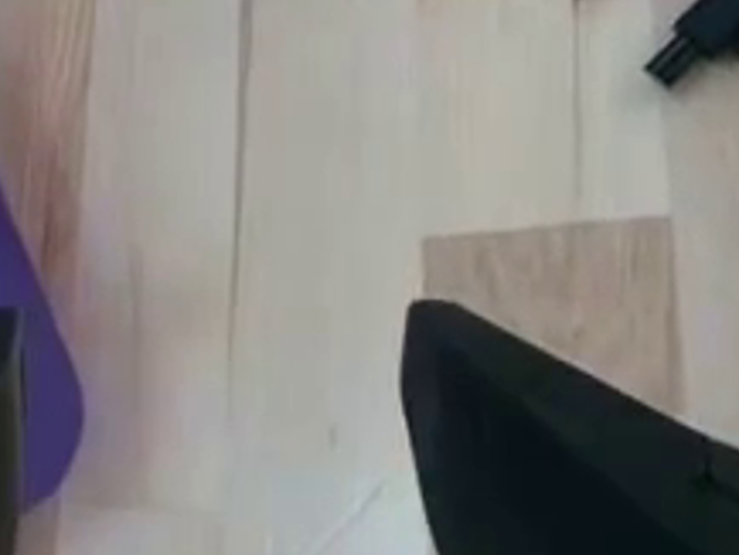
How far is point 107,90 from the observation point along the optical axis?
0.898 feet

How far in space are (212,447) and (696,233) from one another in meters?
0.106

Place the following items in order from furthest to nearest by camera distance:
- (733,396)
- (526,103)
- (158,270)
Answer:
(158,270) > (526,103) > (733,396)

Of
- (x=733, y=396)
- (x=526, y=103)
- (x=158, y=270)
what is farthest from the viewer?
(x=158, y=270)

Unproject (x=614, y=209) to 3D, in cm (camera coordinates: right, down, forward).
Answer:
(4.4, -1.3, 22.2)

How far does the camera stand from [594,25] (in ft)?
0.754

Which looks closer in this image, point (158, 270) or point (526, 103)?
point (526, 103)

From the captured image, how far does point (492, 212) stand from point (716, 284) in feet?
0.139

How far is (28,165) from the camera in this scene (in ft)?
0.915

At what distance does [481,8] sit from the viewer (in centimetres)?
24.0

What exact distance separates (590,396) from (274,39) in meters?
0.183

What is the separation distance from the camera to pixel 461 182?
234 mm

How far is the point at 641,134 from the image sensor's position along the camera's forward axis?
22.2 cm

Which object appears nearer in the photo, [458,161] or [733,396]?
[733,396]

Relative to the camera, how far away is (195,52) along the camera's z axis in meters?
0.265

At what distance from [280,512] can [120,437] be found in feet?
0.142

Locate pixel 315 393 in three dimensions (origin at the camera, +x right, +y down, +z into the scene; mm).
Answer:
(-12, 24, 236)

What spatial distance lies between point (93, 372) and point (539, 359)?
0.180 m

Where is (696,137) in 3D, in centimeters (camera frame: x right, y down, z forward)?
(5.8, -2.6, 21.9)

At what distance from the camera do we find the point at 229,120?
25.7cm

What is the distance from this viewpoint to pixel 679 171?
0.717 ft

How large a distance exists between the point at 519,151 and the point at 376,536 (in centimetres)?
8.1
